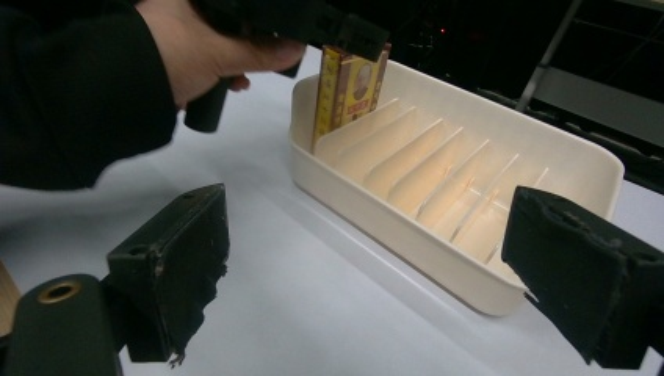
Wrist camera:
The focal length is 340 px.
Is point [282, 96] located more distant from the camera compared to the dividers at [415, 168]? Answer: yes
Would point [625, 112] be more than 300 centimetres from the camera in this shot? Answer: no
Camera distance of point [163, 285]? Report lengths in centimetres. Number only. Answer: 6.2
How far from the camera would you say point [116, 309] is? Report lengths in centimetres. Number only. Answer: 6.1
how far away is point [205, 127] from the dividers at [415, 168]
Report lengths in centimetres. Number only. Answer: 16.3
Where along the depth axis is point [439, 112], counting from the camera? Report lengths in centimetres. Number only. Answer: 33.1
